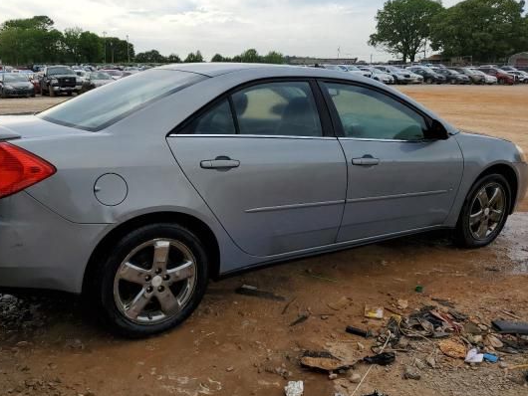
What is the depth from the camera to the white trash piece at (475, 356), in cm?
300.4
